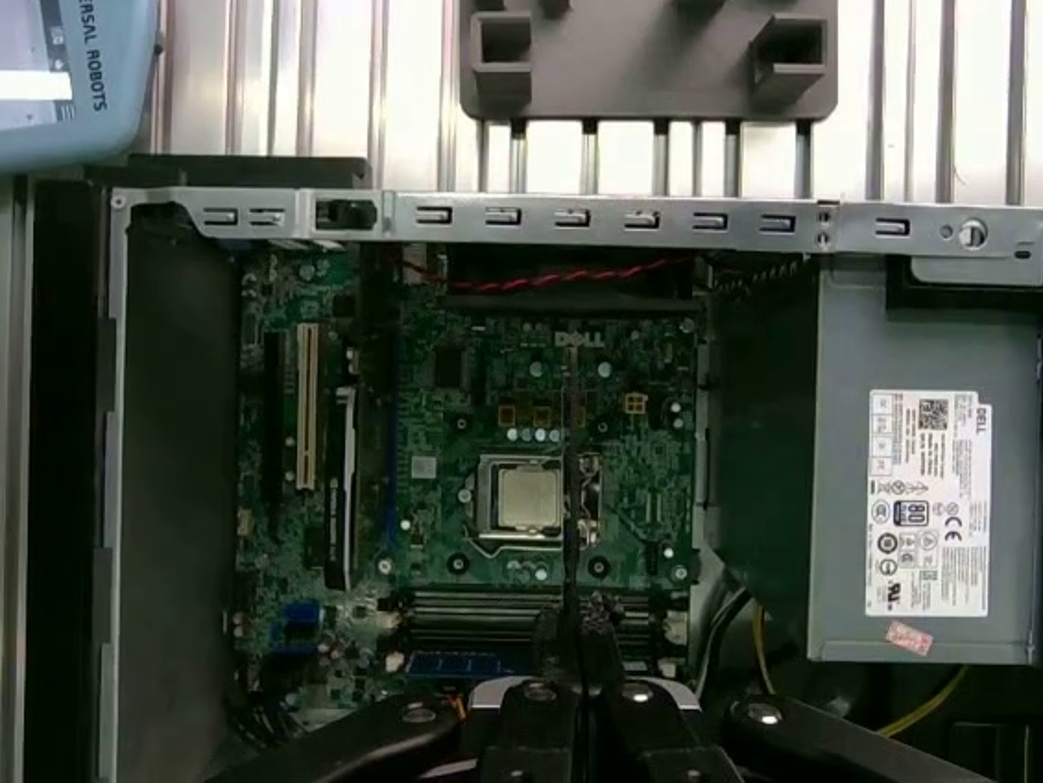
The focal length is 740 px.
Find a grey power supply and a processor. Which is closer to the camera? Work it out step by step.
Grey power supply: pixel (927, 488), depth ≈ 24.9 cm
Processor: pixel (527, 495), depth ≈ 38.6 cm
Compare the depths: 24.9 < 38.6
Closer: grey power supply
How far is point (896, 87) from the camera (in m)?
0.40
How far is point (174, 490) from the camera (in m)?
0.30
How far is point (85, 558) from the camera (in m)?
0.23
